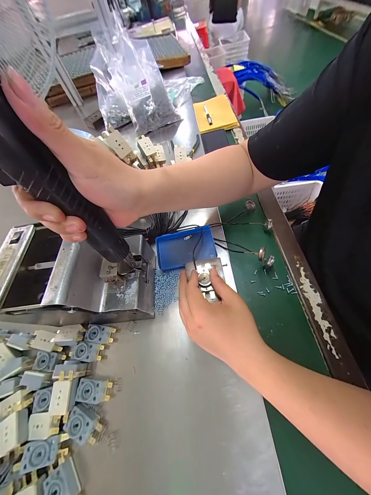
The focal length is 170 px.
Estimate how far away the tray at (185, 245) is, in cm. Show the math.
Edges: (157, 257), (214, 241)
True span ≈ 11.8 cm
Span in the image = √((214 - 157)² + (257 - 241)²) = 59 px
Distance from the camera = focal length × true span / span in the image = 170 × 11.8 / 59 = 34.0 cm
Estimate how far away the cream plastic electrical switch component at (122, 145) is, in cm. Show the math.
Edges: (107, 131), (132, 164)
True span ≈ 7.4 cm
Span in the image = √((132 - 107)² + (164 - 131)²) = 41 px
Distance from the camera = focal length × true span / span in the image = 170 × 7.4 / 41 = 30.7 cm
